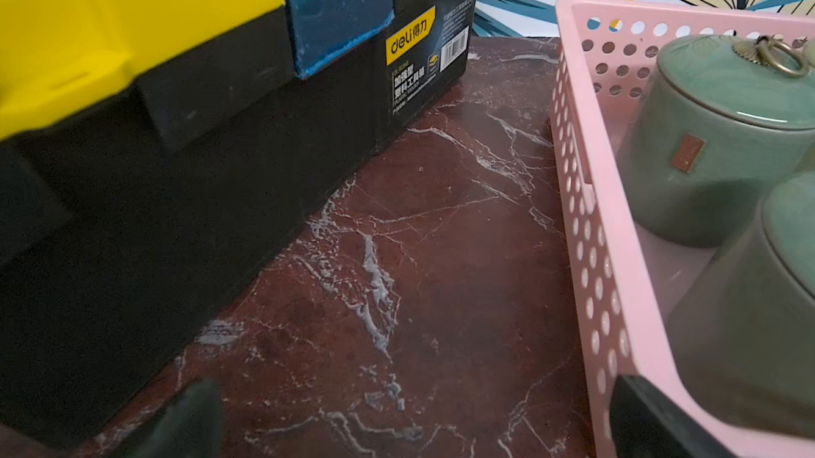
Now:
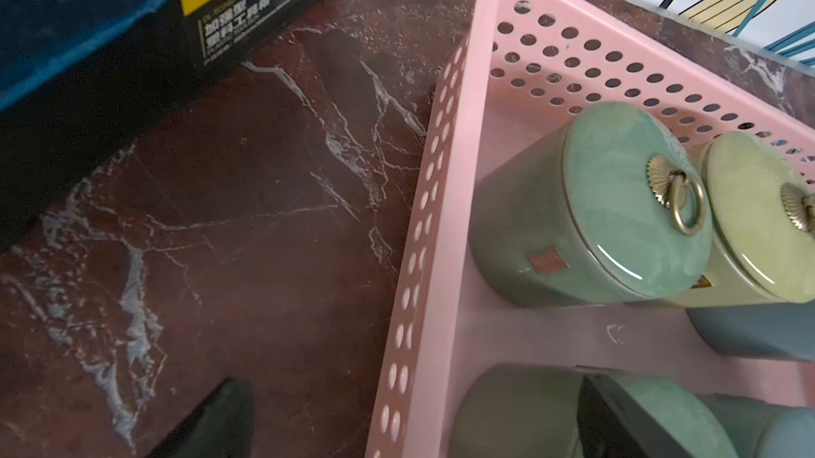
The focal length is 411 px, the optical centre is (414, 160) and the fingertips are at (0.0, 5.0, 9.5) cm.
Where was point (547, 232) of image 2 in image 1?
[675, 129]
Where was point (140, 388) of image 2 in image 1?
[387, 318]
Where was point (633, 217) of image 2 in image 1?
[739, 76]
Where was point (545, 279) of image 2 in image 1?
[692, 174]
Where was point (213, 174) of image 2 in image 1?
[407, 189]
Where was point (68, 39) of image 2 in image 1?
[362, 27]
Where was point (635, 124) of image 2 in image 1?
[715, 42]
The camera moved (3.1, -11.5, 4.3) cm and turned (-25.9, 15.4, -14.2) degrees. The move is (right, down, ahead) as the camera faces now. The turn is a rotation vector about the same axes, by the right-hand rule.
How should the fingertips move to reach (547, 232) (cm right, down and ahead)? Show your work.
Match in image 1: (675, 129)
Lens distortion: small
With the camera's turn undone = (675, 129) rotated by (25.9, -15.4, 14.2) degrees = (580, -5)
Disparity in y = -5 - 232 = -237 px
Pixels from centre = -5 - 160 = -165 px
Depth = (focal length * move down - pixels from centre * move ahead) / disparity = (411 * (-11.5) - (-165) * 4.3) / (-237) = (-4726.5 - (-709.5)) / (-237) = -4017 / (-237) = 16.9 cm
Right of the camera ≈ 5.5 cm
Down from the camera ≈ 2.8 cm
Offset = (right, down, depth) - fingertips = (5.5, 2.8, 16.9) - (0.0, 5.0, 9.5) = (5.5, -2.2, 7.4) cm
Between the fingers? no
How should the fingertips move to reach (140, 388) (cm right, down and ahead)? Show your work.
Match in image 1: (387, 318)
Lens distortion: small
With the camera's turn undone = (387, 318) rotated by (25.9, -15.4, 14.2) degrees = (260, 104)
Disparity in y = 104 - 388 = -284 px
Pixels from centre = 104 - 160 = -56 px
Depth = (focal length * move down - pixels from centre * move ahead) / disparity = (411 * (-11.5) - (-56) * 4.3) / (-284) = (-4726.5 - (-240.8)) / (-284) = -4485.7 / (-284) = 15.8 cm
Right of the camera ≈ -10.6 cm
Down from the camera ≈ 8.2 cm
Offset = (right, down, depth) - fingertips = (-10.6, 8.2, 15.8) - (0.0, 5.0, 9.5) = (-10.6, 3.2, 6.3) cm
Between the fingers? no
